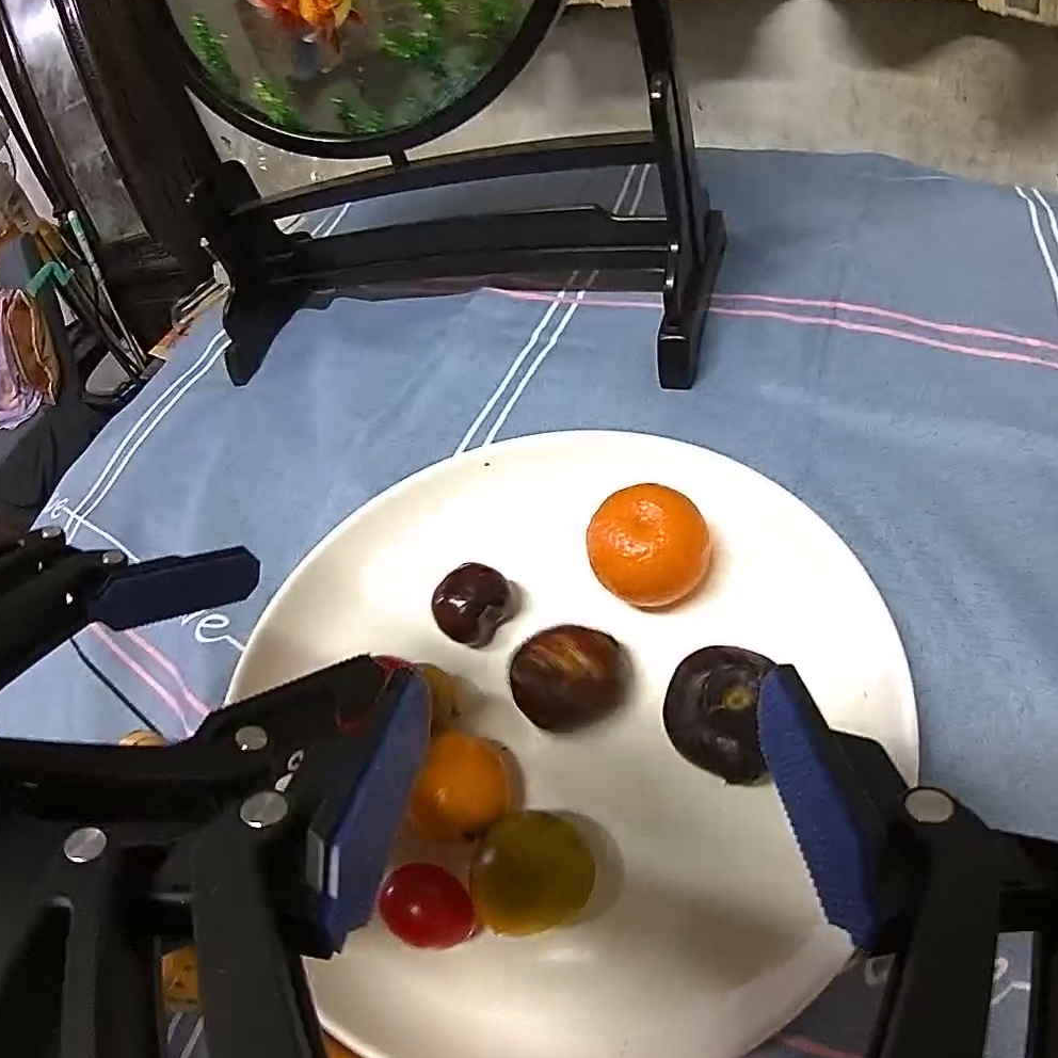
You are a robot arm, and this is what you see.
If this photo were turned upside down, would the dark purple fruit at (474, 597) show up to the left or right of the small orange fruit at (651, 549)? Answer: right
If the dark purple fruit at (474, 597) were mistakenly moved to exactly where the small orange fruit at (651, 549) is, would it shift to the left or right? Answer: right
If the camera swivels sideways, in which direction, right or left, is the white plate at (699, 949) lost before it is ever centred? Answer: left
